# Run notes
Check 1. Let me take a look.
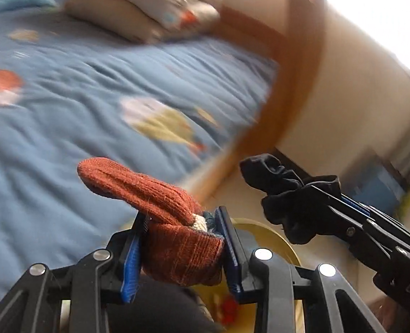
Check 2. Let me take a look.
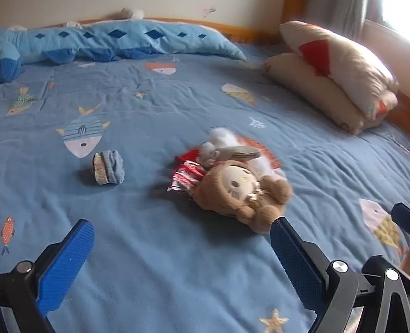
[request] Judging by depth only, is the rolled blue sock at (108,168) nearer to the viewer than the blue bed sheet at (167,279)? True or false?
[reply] False.
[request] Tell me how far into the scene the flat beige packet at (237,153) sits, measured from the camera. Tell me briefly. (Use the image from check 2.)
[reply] About 33.8cm from the camera.
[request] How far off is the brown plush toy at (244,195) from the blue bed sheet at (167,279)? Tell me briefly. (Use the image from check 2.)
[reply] Just about 13.7cm.
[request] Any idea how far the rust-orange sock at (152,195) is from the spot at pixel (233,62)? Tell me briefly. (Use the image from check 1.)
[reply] Somewhere around 72.4cm.
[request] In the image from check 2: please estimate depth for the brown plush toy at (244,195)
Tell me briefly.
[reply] It's roughly 27.3cm from the lens.
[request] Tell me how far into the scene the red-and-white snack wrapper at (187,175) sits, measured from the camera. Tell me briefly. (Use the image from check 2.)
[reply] Depth: 32.2cm.
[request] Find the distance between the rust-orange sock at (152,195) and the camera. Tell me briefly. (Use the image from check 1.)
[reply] The camera is 9.5cm from the rust-orange sock at (152,195).
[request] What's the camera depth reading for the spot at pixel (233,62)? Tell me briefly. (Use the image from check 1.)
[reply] 70.3cm from the camera.
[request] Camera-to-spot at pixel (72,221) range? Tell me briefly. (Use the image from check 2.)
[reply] It's about 24.8cm away.
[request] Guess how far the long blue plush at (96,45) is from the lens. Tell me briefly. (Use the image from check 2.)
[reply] About 77.0cm.
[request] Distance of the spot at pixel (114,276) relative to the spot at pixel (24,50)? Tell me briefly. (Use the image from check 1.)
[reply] Estimated: 60.1cm.
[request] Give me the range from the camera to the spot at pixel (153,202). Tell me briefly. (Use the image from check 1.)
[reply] The depth is 9.5cm.
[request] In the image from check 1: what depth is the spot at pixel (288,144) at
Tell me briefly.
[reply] About 115.2cm from the camera.
